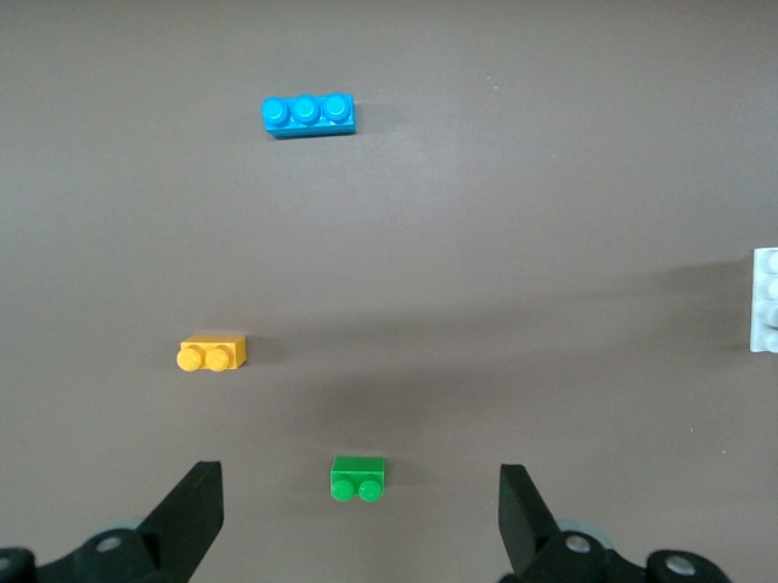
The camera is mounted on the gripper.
direction to move the green two-stud brick at (359, 477) to reach the yellow block at (213, 352), left or right: left
Vertical direction in the photo, the green two-stud brick at (359, 477) to the blue three-stud brick at (310, 115): up.
Vertical direction in the photo, the yellow block at (213, 352) to the green two-stud brick at (359, 477): down.
